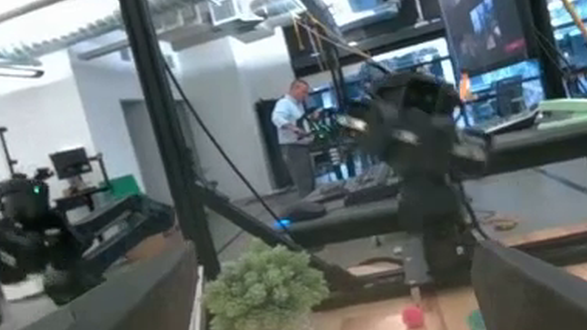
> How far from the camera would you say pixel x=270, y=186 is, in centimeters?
561
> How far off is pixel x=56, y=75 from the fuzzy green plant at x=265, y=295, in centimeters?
575
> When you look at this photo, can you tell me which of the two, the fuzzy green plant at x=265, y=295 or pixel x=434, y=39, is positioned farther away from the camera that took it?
pixel x=434, y=39
